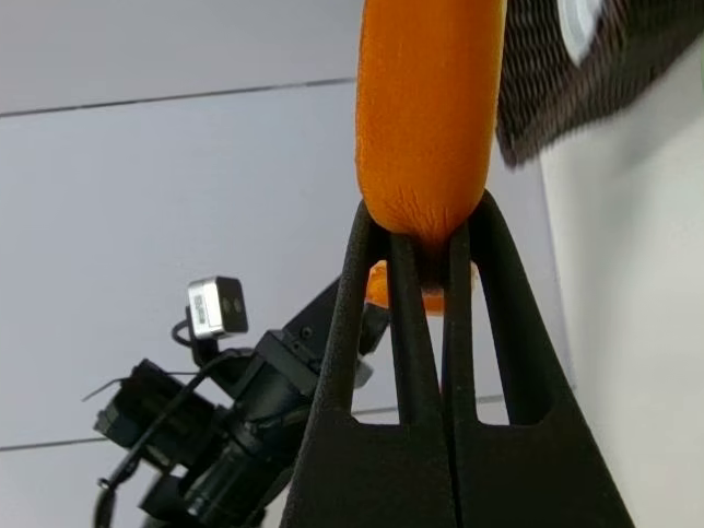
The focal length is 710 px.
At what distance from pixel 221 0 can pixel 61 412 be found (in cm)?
52.1

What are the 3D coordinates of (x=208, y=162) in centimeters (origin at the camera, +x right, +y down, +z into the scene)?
(-17.3, -12.3, 85.2)

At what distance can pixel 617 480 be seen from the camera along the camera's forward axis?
2.298ft

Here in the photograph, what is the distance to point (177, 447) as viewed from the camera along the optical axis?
511 millimetres

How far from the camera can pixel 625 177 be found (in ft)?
1.95

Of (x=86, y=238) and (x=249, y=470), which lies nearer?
(x=249, y=470)

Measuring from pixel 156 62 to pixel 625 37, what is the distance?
606mm

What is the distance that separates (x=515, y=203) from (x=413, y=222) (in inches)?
30.59

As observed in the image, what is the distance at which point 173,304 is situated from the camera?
2.783ft

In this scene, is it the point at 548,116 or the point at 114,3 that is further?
the point at 114,3

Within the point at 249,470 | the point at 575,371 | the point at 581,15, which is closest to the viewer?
the point at 249,470

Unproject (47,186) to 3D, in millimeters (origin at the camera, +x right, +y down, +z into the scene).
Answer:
(-364, -94, 845)

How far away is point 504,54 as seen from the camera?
640 mm

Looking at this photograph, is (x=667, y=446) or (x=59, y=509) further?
(x=59, y=509)

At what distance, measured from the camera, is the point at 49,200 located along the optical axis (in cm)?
84.5

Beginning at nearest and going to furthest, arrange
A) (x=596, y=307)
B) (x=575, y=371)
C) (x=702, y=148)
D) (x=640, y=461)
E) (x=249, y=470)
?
(x=702, y=148)
(x=249, y=470)
(x=640, y=461)
(x=596, y=307)
(x=575, y=371)

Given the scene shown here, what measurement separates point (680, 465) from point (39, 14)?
0.81 meters

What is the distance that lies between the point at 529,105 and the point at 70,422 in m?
0.63

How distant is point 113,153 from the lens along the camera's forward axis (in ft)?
2.78

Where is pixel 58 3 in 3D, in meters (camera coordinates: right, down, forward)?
(-0.345, -0.307, 0.820)

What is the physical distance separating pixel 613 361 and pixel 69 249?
24.38 inches

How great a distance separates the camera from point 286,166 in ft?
2.81

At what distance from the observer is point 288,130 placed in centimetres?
85.5
